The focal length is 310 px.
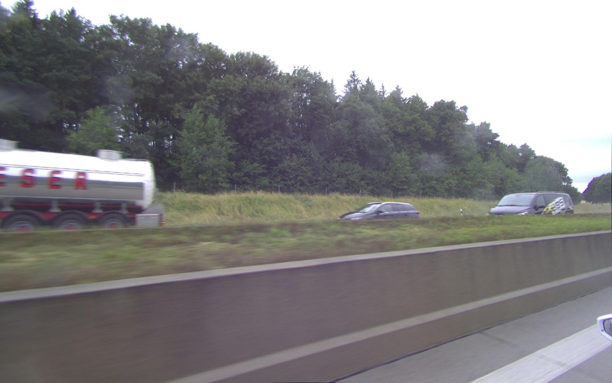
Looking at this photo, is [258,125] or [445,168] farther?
[445,168]

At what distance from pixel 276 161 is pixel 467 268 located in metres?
45.5

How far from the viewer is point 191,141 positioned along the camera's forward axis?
1429 inches

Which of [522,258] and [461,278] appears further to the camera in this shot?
[522,258]

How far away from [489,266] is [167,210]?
1252cm

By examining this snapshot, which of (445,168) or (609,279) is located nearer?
(609,279)

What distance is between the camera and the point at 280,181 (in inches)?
1696

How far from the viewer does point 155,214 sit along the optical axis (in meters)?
13.1

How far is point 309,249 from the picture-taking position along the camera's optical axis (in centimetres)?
327

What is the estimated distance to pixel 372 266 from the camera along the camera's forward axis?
9.90 ft

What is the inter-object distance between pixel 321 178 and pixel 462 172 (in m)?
31.0

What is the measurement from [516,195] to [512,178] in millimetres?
5754

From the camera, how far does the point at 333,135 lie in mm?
50049

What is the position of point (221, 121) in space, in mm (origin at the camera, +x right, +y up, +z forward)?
(-11072, 8775, 39870)

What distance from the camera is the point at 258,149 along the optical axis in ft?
142

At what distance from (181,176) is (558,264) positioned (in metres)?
12.9

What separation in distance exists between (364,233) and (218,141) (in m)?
36.8

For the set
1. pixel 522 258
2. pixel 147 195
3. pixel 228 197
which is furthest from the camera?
pixel 228 197

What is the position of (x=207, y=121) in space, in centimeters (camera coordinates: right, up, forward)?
(-1190, 816, 3690)

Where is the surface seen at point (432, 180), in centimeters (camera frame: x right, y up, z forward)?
(2123, 213, 5369)

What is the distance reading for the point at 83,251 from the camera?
10.7ft

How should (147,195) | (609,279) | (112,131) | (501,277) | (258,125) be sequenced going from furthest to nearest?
(258,125) > (112,131) > (147,195) > (609,279) > (501,277)

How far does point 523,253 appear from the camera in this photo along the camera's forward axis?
443 cm
